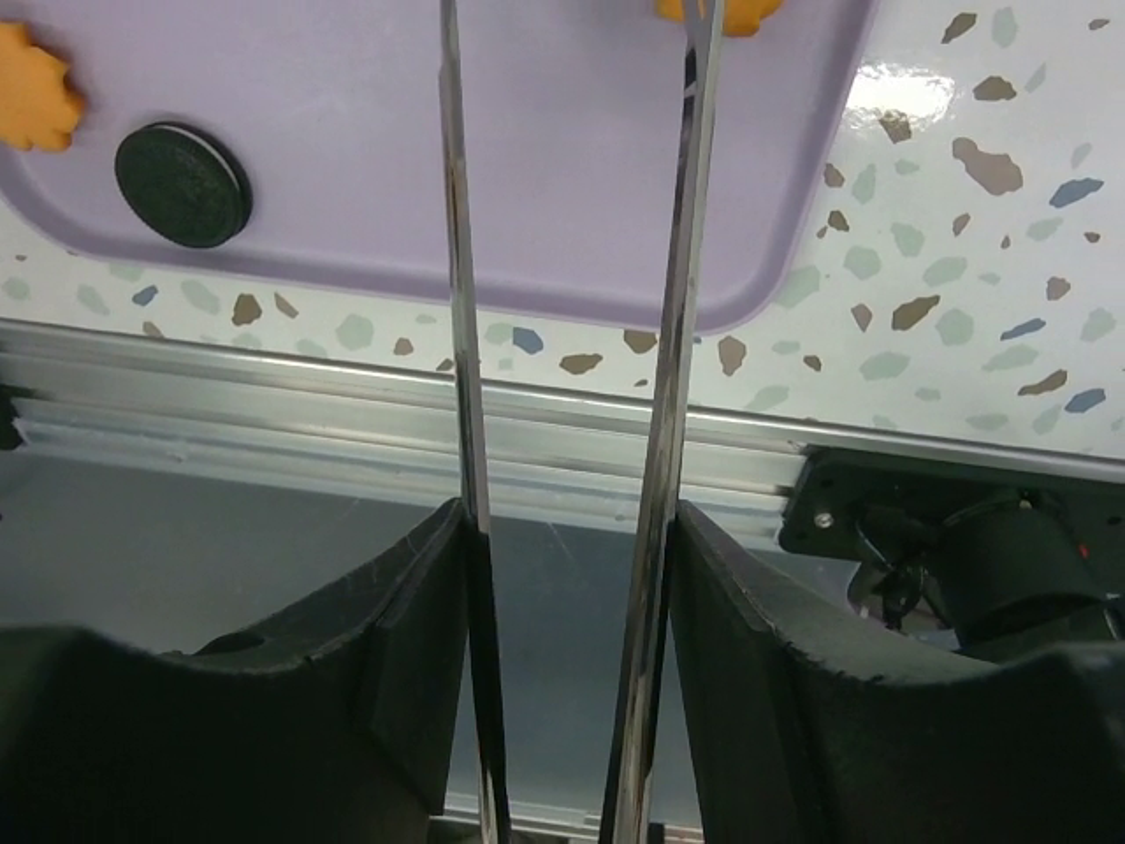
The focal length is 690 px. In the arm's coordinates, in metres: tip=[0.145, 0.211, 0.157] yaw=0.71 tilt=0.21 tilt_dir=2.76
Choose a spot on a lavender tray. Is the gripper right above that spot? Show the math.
Lavender tray: at (319, 88)
Where the gripper would land: (612, 231)
Gap right in the image ≈ -0.104 m
Gap up in the image ≈ 0.050 m
Image right, in the arm's axes = (cos(yaw), sin(yaw)) = (cos(0.71), sin(0.71)) = (0.758, 0.652)
Image up, in the arm's axes = (-sin(yaw), cos(yaw)) = (-0.652, 0.758)
Move = gap right · image right + gap up · image up = -0.104 · (0.758, 0.652) + 0.050 · (-0.652, 0.758) = (-0.111, -0.030) m
New position = tip + move = (0.145, 0.211) + (-0.111, -0.030) = (0.034, 0.181) m
Length of the move = √((-0.111)² + (-0.030)²) = 0.115 m
Lined up (within 0.02 m)? 0.115 ≥ 0.02, so no
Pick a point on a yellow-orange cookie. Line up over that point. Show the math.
Yellow-orange cookie: at (41, 109)
Where the gripper would land: (612, 231)
Gap right in the image ≈ -0.201 m
Gap up in the image ≈ 0.044 m
Image right, in the arm's axes = (cos(yaw), sin(yaw)) = (cos(0.71), sin(0.71)) = (0.758, 0.652)
Image up, in the arm's axes = (-sin(yaw), cos(yaw)) = (-0.652, 0.758)
Move = gap right · image right + gap up · image up = -0.201 · (0.758, 0.652) + 0.044 · (-0.652, 0.758) = (-0.181, -0.098) m
New position = tip + move = (0.145, 0.211) + (-0.181, -0.098) = (-0.036, 0.113) m
Length of the move = √((-0.181)² + (-0.098)²) = 0.206 m
Lined up before the move (within 0.02 m)? 0.206 ≥ 0.02, so no
